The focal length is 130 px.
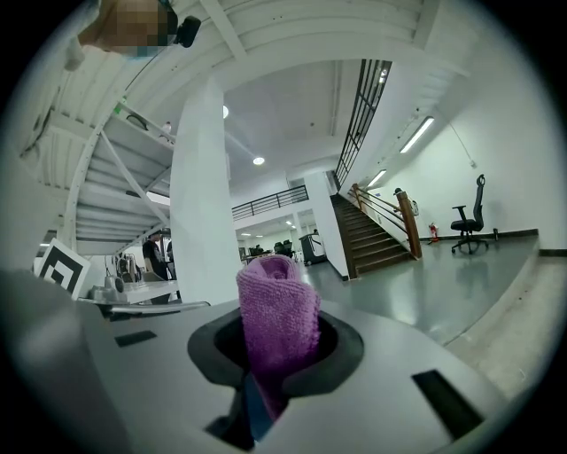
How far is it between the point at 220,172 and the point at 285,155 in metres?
5.869

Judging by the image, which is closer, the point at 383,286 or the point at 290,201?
the point at 383,286

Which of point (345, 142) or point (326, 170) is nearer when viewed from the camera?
point (345, 142)

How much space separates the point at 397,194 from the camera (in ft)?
6.077

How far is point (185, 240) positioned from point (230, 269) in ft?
0.774

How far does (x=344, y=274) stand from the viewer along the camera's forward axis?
6.645 ft

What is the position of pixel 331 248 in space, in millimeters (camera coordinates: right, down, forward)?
(1120, 436, 2838)

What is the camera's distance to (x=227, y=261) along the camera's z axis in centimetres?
58.4

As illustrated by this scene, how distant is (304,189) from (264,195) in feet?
6.033

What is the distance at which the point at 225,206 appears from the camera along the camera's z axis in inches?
26.05

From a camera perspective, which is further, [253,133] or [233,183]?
[233,183]

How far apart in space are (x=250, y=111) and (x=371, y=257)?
202.48 inches

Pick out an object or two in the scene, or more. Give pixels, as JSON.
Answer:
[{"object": "rolled purple cloth", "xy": [275, 310]}]

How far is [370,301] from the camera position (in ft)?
3.616

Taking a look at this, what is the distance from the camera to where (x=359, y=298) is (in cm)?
126.2

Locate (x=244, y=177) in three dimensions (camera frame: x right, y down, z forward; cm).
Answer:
(-178.6, -253.5, 626.3)

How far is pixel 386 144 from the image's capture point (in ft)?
6.514

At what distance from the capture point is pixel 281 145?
5.103 metres
